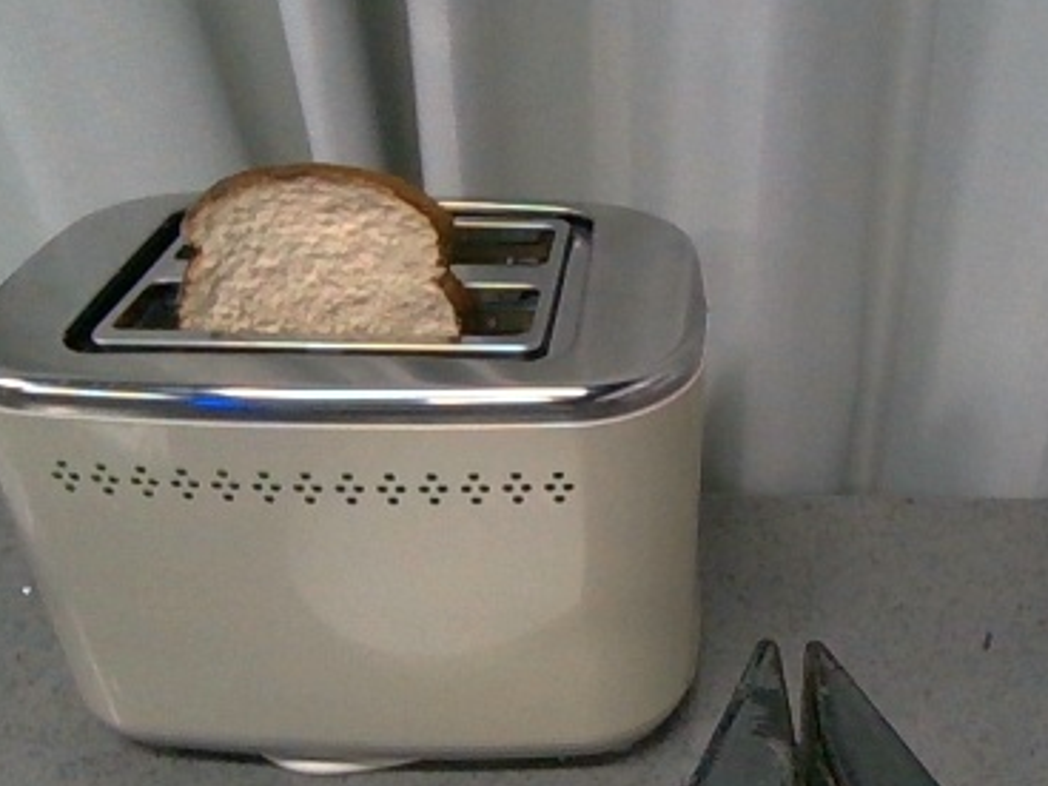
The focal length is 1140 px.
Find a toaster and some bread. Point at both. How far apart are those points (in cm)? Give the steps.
Toaster: pixel (314, 553), depth: about 38.0 cm
Bread: pixel (314, 249), depth: about 38.5 cm
Gap in the image plane: about 10.3 cm
Depth gap = 38.5 - 38.0 = 0.5 cm
Total distance = sqrt(gap in the image plane^2 + depth gap^2) = sqrt(10.3^2 + 0.5^2) = 10.3 cm
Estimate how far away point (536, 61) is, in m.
0.537
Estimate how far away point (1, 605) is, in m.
0.531
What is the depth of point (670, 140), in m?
0.552
